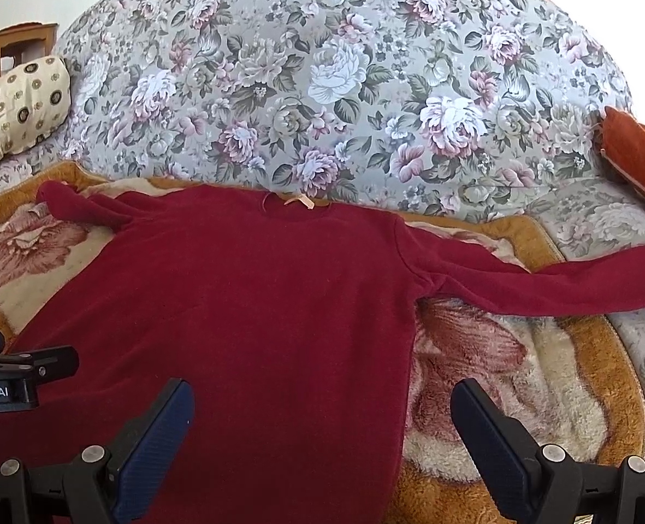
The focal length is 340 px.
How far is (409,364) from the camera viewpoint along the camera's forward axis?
0.780 feet

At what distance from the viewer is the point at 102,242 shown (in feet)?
1.213

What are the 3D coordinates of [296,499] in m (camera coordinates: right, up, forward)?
(-0.014, -0.128, 0.150)

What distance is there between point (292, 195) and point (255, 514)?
1.603ft

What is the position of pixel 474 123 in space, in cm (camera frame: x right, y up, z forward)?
(27.0, 25.2, 52.3)

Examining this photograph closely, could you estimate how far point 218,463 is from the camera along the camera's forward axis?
160mm

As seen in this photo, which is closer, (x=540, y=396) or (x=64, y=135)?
(x=540, y=396)

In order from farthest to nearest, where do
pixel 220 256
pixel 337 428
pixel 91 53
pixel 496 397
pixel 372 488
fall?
pixel 91 53, pixel 220 256, pixel 496 397, pixel 337 428, pixel 372 488

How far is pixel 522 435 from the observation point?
0.071 meters

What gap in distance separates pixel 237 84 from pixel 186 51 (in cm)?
16.2

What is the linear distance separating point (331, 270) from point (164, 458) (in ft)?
0.869

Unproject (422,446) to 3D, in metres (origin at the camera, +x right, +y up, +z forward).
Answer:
(0.068, -0.122, 0.194)

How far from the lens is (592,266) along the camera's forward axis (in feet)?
1.026

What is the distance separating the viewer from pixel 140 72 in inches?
23.26

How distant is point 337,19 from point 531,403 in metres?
0.663

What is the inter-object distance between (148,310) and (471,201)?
0.520 m

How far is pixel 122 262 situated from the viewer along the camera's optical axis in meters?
0.304

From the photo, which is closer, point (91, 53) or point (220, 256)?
point (220, 256)

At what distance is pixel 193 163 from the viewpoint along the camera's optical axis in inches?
23.78

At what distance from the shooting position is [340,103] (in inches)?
21.88

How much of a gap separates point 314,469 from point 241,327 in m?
0.118

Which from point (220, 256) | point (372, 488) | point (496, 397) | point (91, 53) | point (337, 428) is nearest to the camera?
point (372, 488)

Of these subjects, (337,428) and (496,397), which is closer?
(337,428)
